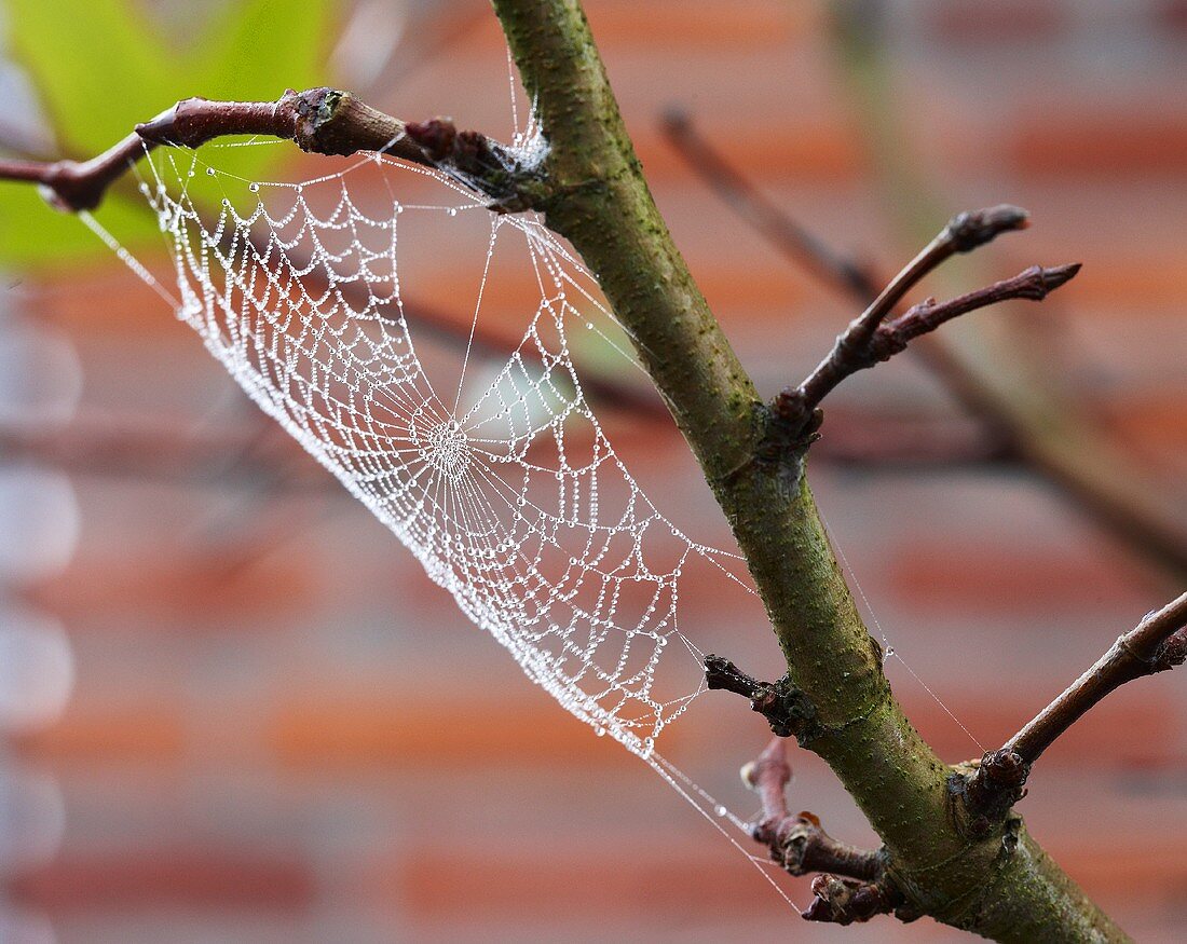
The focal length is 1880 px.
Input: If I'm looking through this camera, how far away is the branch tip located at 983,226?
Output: Roughly 34.2 centimeters
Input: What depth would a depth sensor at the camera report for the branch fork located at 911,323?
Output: Roughly 36.6 centimeters
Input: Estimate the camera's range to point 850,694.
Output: Roughly 39.3 centimeters
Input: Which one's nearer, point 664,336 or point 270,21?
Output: Point 664,336
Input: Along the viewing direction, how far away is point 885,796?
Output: Roughly 39.9 centimeters
